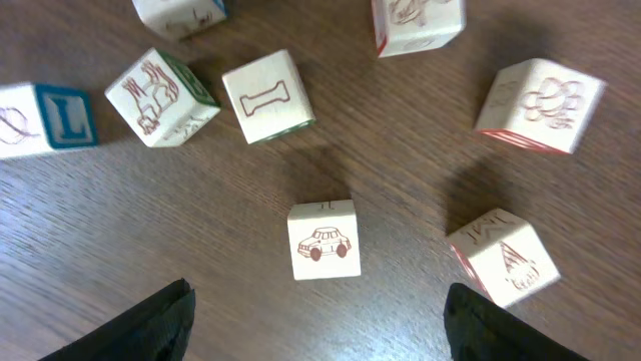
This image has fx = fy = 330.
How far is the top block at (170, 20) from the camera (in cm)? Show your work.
Real size ~ 3.7 cm
Edges: (141, 20), (221, 20)
Apparent size = 221 - 141 = 80 px
Distance from the camera = focal length * real size / apparent size = 330 * 3.7 / 80 = 15.3 cm
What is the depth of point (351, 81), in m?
0.17
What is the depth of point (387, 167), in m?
0.17
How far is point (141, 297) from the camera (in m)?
0.19
